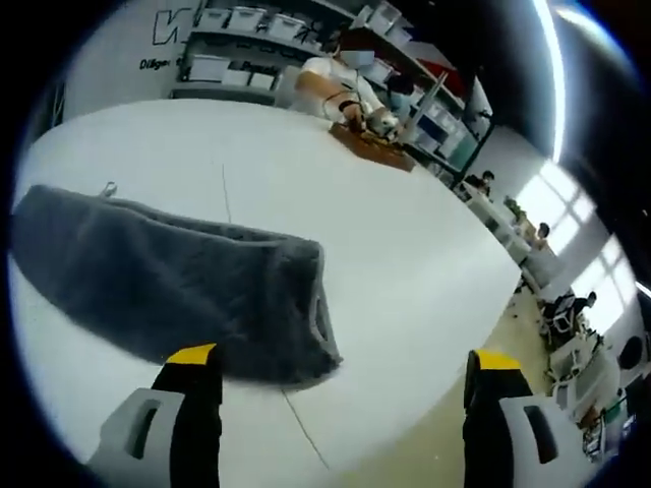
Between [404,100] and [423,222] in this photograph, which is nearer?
[423,222]

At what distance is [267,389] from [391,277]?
0.803 ft

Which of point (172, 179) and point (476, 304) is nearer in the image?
point (172, 179)

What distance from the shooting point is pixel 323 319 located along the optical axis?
20.9cm

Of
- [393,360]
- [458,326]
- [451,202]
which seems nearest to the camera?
[393,360]

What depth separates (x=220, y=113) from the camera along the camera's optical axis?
0.552 metres

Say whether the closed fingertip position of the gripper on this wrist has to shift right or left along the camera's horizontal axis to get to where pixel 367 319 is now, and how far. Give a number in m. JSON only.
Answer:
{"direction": "right", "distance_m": 0.027}

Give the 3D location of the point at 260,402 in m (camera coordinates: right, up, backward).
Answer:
(-0.064, -0.127, -0.143)

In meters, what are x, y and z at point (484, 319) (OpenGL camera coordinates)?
(0.321, -0.145, -0.370)

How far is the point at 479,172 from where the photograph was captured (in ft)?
13.635

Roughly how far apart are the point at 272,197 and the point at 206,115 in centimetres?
51.0

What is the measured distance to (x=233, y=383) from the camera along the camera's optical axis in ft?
0.470

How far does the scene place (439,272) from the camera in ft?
1.340

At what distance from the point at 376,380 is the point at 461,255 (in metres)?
0.465

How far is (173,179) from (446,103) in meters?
4.343

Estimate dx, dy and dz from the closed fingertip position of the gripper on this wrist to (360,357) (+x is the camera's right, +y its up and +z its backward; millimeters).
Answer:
(15, -58, -87)

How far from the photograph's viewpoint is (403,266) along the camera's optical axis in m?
0.364

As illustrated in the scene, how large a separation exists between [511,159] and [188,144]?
582.7cm

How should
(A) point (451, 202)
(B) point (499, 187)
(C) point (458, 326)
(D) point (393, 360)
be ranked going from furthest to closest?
(B) point (499, 187) > (A) point (451, 202) > (C) point (458, 326) > (D) point (393, 360)

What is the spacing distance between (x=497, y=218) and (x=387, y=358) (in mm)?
2580

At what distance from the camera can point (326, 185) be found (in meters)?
0.450

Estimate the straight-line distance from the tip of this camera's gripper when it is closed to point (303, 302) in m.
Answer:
0.081

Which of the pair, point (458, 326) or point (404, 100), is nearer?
point (458, 326)

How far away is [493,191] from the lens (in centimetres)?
404.9

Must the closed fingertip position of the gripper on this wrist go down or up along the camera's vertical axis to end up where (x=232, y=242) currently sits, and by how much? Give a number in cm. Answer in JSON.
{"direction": "up", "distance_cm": 6.7}

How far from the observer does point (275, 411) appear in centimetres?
14.2

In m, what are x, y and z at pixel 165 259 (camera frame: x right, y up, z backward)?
(-0.174, -0.007, -0.168)
